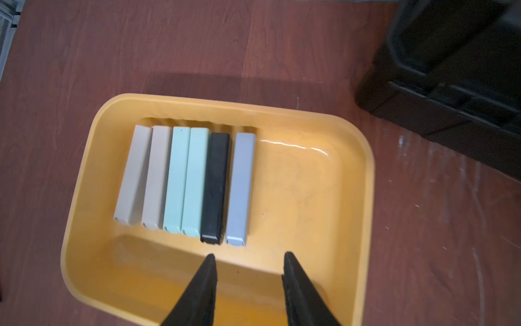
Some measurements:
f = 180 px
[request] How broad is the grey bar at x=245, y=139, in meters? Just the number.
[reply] 0.028
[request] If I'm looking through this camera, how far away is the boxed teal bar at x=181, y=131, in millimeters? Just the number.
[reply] 265
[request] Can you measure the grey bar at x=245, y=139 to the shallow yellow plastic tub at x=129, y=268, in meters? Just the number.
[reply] 0.259
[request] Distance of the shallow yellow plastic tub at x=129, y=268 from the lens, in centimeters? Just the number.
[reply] 28.2
